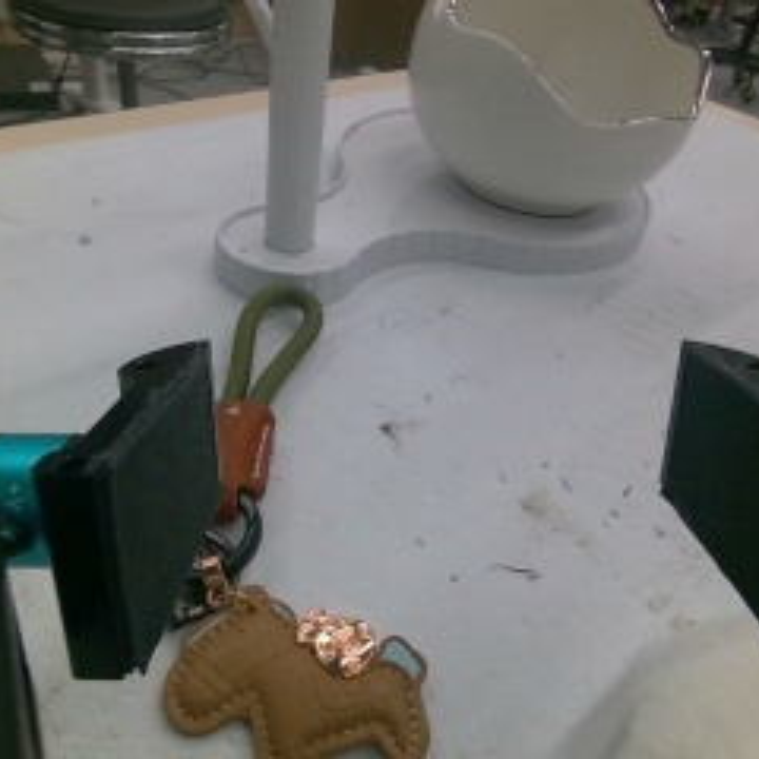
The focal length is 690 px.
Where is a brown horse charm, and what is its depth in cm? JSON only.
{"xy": [251, 675], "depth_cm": 15.1}
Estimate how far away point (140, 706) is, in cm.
14.7
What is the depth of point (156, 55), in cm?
100.0
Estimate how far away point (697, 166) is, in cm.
47.3
